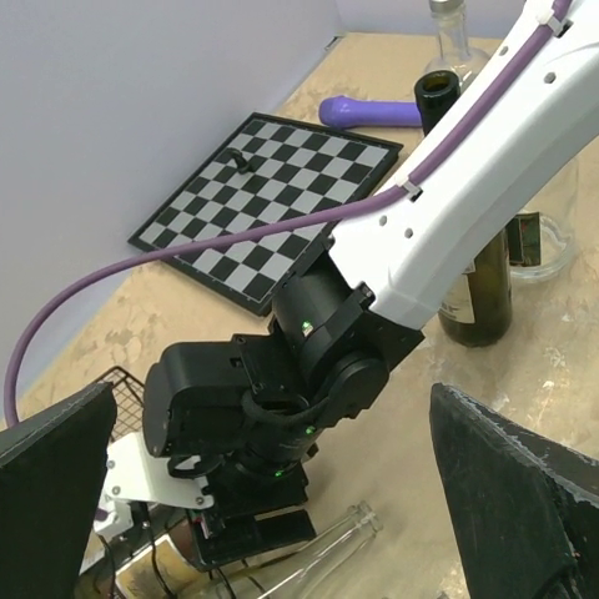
Query: Still short of the bottle at (312, 567) after the jaws advance 6.9 centimeters straight ahead?
(A) No
(B) Yes
Result: A
Query: Camera view: the bottle at (312, 567) left or right of the gripper?
(A) right
(B) left
Result: A
